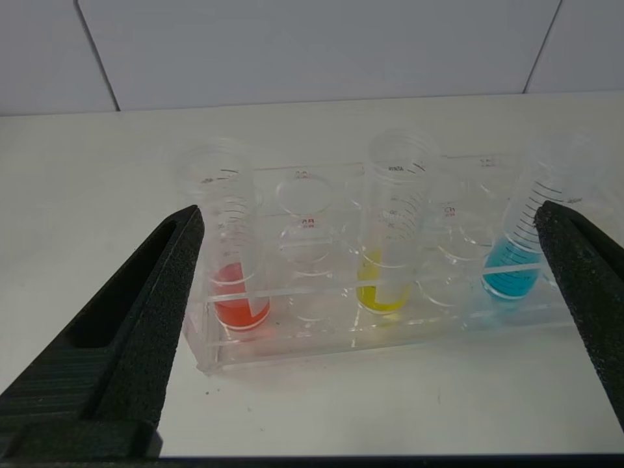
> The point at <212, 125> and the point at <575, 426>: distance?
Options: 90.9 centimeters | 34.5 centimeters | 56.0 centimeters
34.5 centimeters
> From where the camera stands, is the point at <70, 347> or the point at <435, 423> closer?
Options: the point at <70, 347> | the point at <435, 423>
the point at <70, 347>
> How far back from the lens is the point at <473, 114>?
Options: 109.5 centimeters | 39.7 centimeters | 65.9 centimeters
39.7 centimeters
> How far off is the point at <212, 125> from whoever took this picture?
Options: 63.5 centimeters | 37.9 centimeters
37.9 centimeters
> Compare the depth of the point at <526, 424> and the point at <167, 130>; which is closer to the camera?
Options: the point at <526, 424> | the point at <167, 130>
the point at <526, 424>
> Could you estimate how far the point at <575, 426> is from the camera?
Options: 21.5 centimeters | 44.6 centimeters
21.5 centimeters
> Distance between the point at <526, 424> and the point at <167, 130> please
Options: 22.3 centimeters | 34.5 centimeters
34.5 centimeters
